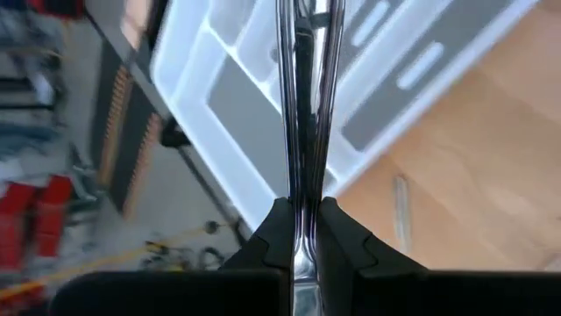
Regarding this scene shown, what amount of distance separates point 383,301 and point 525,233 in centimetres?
23.1

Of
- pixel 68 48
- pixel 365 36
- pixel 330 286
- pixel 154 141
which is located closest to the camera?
pixel 330 286

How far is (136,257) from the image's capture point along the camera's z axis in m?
2.90

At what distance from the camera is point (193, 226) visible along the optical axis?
2.13 m

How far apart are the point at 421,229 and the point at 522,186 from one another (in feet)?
0.27

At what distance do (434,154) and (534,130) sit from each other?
66 mm

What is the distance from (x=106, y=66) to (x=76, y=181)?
1.45 metres

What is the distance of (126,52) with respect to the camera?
2275 mm

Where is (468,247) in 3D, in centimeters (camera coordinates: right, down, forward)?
(15.4, 7.2, 23.3)

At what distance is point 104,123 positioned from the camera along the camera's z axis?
9.222ft

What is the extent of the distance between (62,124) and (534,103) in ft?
15.27

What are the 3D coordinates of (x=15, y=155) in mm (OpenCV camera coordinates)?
(-3286, -60, 3454)

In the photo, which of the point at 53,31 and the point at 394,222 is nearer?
the point at 394,222

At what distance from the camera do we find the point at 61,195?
298.0cm

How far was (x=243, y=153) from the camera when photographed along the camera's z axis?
0.37 m

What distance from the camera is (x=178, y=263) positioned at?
93.87 inches

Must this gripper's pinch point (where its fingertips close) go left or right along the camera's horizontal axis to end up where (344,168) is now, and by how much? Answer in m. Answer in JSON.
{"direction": "right", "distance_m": 0.044}

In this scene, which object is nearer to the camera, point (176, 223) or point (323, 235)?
point (323, 235)

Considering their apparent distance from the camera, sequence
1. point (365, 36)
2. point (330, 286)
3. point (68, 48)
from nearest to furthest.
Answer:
point (330, 286), point (365, 36), point (68, 48)

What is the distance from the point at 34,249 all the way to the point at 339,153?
410.9cm

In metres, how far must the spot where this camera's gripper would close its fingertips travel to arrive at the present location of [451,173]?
0.18

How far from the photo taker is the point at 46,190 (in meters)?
2.92

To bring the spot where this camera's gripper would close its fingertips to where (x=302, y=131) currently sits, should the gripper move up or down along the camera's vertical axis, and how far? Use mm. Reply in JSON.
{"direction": "up", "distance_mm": 29}

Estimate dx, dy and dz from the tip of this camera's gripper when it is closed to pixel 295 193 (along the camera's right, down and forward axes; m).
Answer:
(-0.005, -0.007, -0.009)

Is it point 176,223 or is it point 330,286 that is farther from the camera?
point 176,223

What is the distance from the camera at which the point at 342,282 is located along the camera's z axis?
0.07m

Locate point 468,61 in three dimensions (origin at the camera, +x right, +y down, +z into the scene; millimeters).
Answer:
(140, -75, 212)
